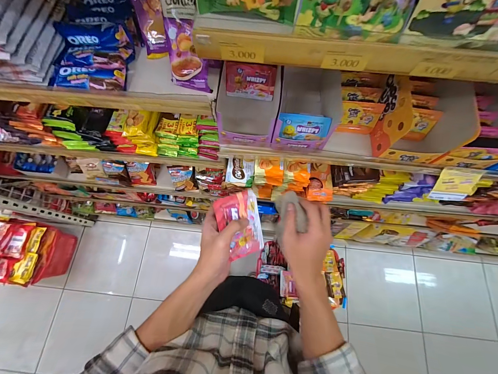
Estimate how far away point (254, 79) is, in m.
0.500
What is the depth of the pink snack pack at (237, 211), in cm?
37.1
